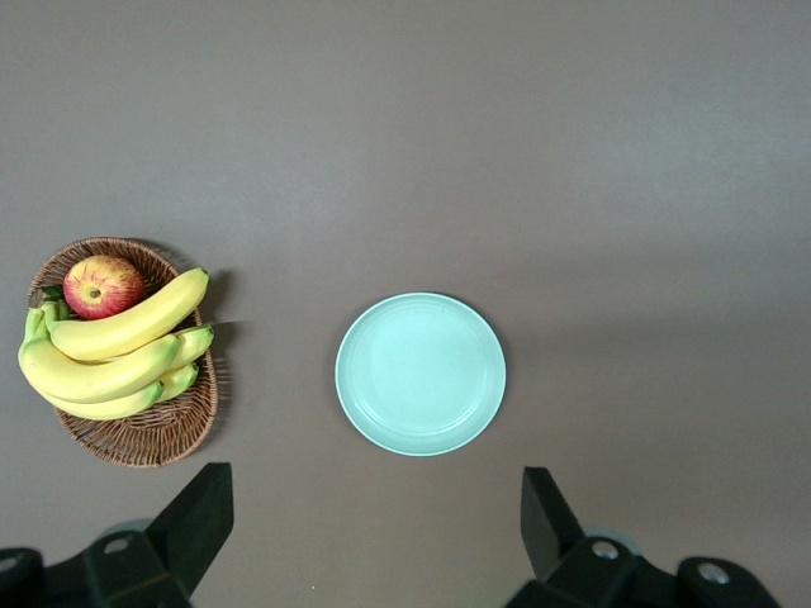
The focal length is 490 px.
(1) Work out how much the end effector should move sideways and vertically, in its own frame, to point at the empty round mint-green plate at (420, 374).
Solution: Right by 0.022 m, down by 0.054 m.
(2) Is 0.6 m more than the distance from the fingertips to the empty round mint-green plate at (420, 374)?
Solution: Yep.
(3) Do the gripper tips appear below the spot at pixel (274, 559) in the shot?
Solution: Nope.
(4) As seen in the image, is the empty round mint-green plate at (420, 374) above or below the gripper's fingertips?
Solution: Above.
